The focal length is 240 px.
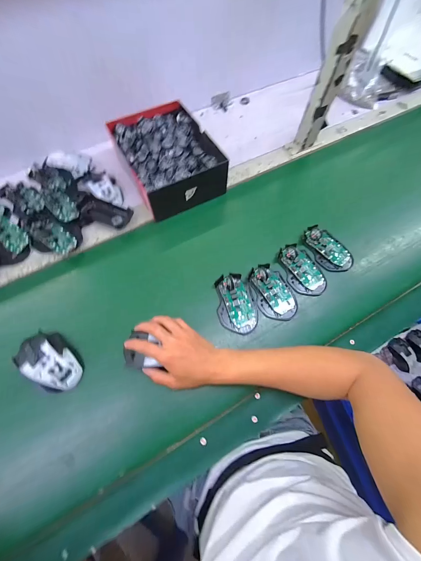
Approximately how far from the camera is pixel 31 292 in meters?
0.451

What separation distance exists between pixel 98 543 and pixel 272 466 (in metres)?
0.268

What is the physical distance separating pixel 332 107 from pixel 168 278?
2.301 feet

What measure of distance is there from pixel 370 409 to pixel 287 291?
229 millimetres

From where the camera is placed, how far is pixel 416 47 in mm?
773

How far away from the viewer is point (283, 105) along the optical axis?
0.691 m

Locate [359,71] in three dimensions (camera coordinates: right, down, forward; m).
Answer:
(0.434, -0.609, 0.693)

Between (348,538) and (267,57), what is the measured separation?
1005 millimetres

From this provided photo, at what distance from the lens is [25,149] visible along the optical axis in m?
0.867

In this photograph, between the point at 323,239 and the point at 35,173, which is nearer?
the point at 323,239

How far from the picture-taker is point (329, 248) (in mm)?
499

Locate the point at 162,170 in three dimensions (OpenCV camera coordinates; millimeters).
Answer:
(-109, -253, 547)

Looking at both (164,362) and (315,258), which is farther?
(315,258)

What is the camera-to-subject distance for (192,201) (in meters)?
0.524

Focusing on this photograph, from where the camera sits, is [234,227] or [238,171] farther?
[238,171]

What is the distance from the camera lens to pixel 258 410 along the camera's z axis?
0.384 metres

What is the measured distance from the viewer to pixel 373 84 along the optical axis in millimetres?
686

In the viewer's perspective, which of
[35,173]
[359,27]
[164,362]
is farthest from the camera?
[35,173]

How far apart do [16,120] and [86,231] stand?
0.674 metres

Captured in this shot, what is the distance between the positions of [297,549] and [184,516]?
13.52 inches

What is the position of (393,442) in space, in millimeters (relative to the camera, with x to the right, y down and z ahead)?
(188, 166, 244)

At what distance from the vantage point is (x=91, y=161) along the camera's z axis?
562 mm

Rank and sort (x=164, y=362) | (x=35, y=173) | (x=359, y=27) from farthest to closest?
(x=35, y=173) → (x=359, y=27) → (x=164, y=362)
